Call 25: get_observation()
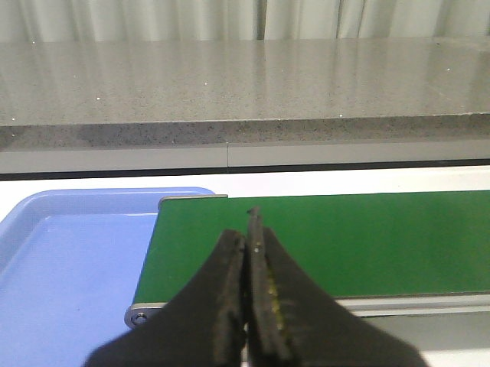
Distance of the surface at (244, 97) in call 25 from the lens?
66.6 centimeters
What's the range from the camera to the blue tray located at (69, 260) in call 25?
43.5 centimeters
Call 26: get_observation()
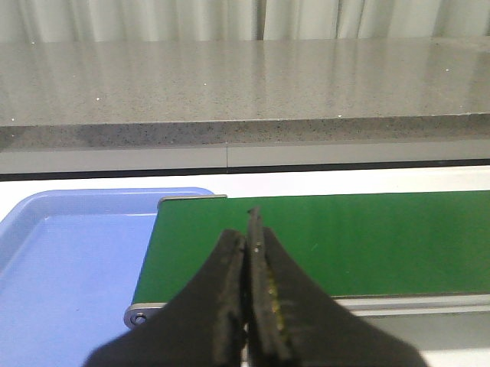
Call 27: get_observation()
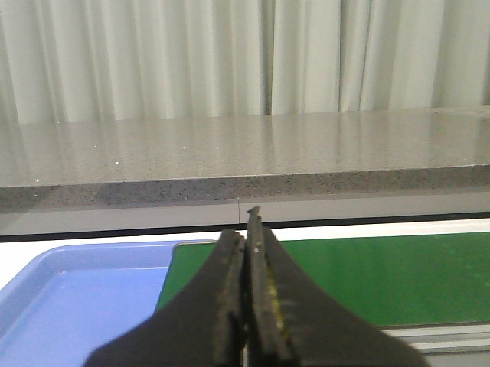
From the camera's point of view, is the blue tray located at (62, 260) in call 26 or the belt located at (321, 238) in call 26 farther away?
the blue tray
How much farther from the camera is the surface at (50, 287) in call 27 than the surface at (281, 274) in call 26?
39.7 centimeters
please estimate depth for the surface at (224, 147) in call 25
59.3 centimeters
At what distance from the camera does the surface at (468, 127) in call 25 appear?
58.9 centimeters
